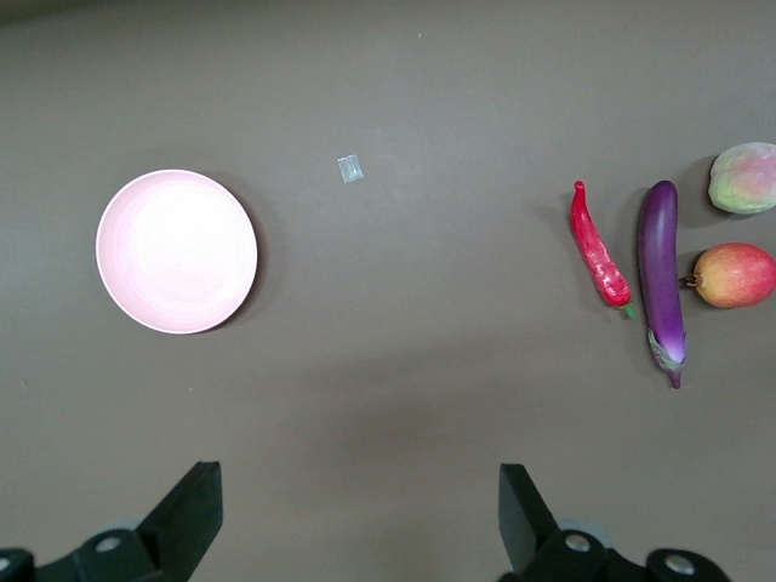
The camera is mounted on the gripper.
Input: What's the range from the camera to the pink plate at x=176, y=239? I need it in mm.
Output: 581 millimetres
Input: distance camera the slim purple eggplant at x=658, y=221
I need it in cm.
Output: 53.0 centimetres
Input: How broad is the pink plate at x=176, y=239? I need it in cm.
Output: 19.6 centimetres
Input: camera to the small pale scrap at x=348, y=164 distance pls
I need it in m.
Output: 0.570 metres
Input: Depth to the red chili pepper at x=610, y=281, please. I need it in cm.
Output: 55.4 centimetres
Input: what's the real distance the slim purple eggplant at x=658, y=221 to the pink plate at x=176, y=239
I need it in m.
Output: 0.573 metres
